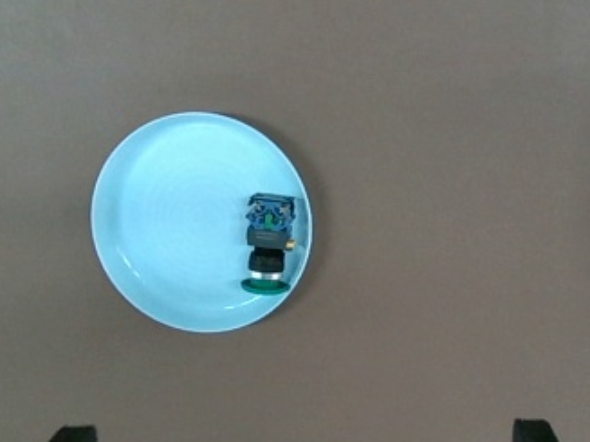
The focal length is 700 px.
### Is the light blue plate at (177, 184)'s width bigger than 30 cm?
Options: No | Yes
No

